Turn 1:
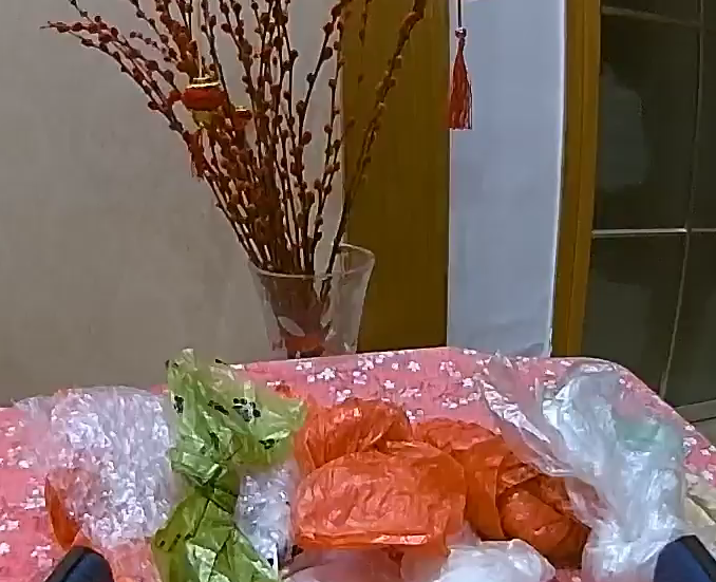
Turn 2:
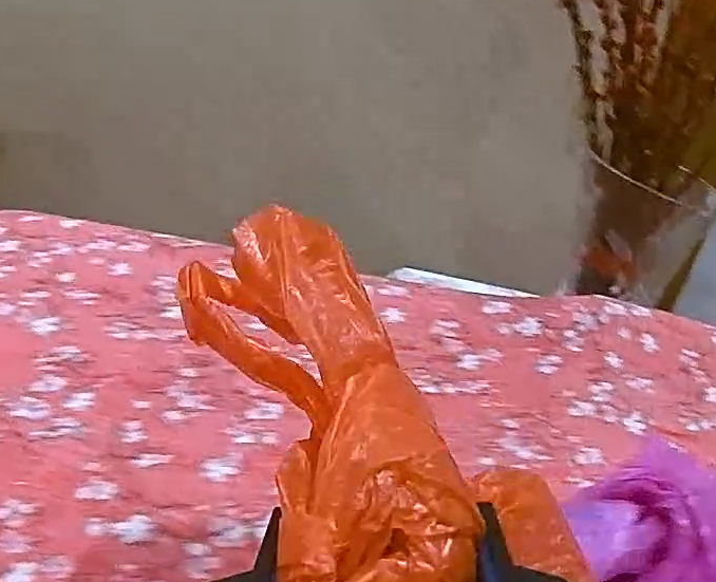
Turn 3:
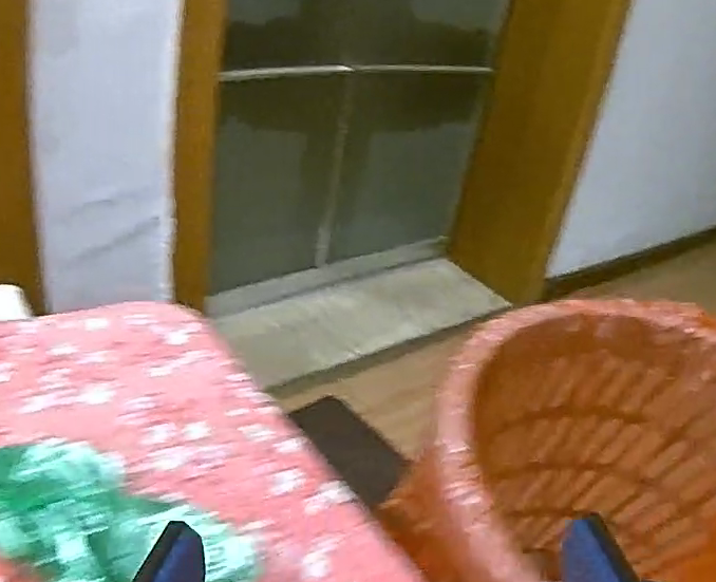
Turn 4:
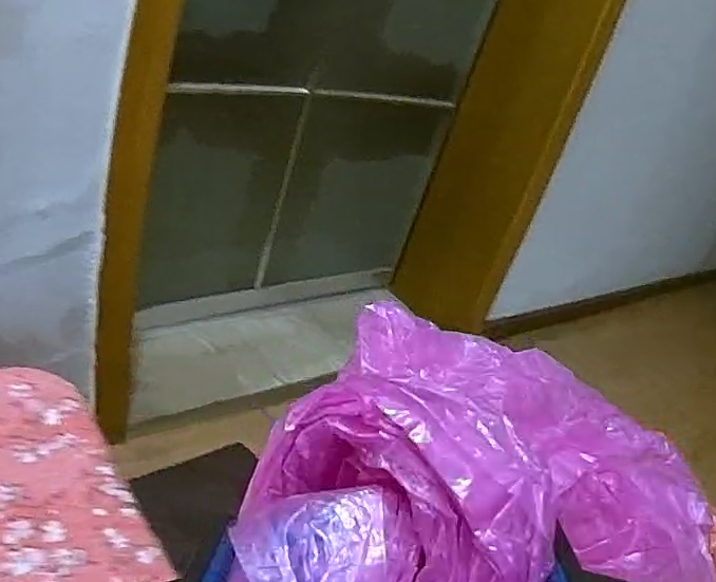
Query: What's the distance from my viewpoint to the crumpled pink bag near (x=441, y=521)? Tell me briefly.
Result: 98 millimeters.
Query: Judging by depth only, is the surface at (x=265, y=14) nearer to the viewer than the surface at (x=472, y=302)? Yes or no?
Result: Yes.
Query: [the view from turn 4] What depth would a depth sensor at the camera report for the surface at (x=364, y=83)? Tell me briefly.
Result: About 1423 millimeters.
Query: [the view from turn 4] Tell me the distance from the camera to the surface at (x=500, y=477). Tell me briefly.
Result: About 99 millimeters from the camera.
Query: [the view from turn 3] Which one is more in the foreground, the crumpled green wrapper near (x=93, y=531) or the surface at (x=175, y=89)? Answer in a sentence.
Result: The crumpled green wrapper near (x=93, y=531) is closer to the camera.
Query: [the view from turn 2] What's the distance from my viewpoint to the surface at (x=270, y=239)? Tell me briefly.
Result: Depth: 135 millimeters.
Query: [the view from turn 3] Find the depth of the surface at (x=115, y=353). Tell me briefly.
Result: Around 305 millimeters.
